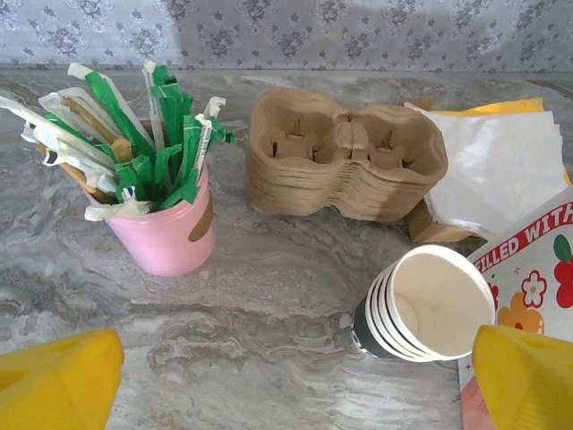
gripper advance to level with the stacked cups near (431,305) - 8.3 inches
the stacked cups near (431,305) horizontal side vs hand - right
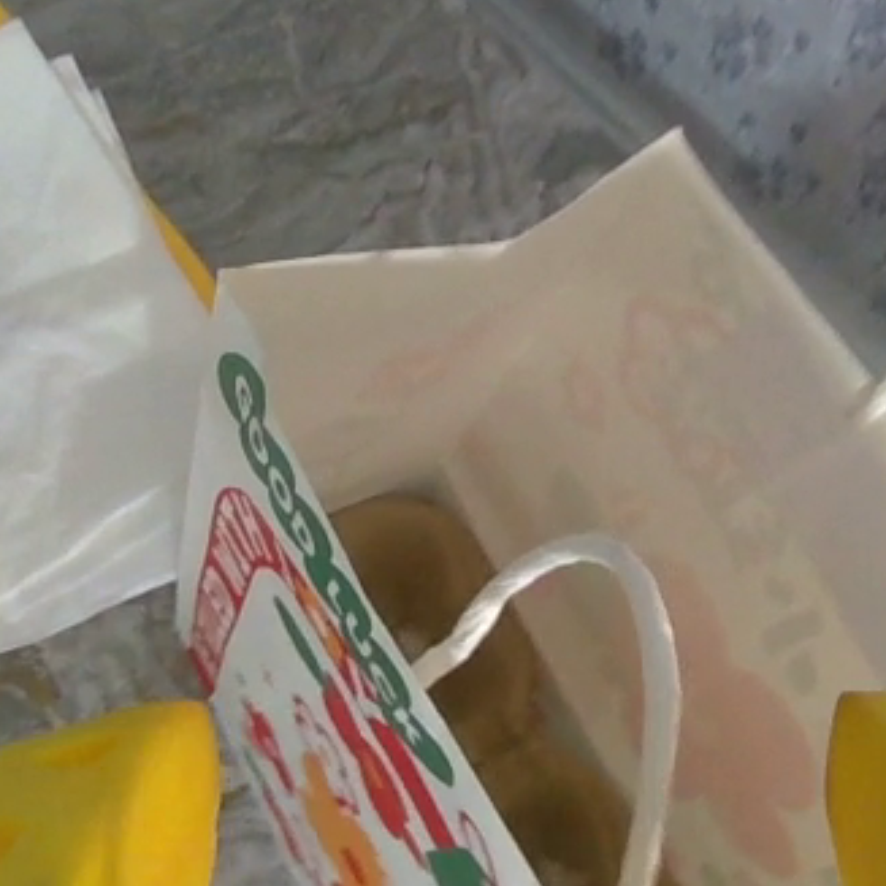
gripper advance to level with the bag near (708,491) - 6.7 inches
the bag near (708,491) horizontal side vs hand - right
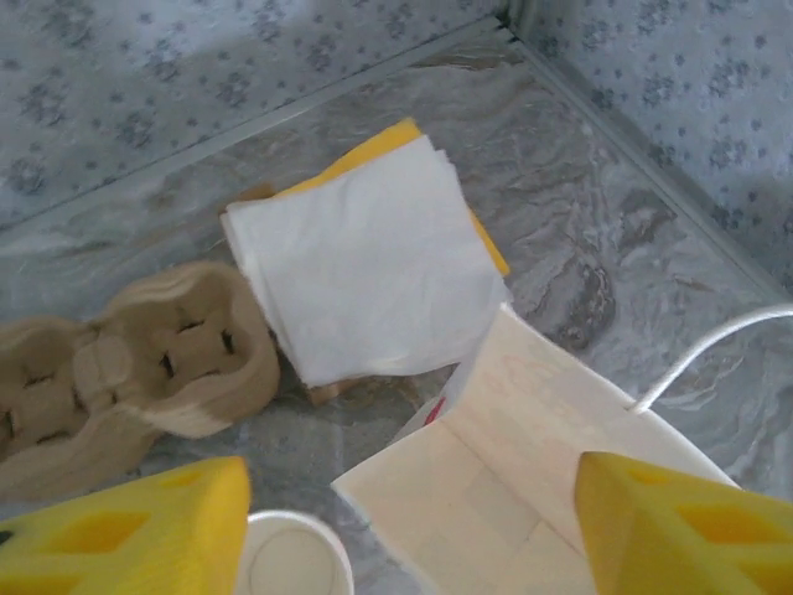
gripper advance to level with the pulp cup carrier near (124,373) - 7.8 inches
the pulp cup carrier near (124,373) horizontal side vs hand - left
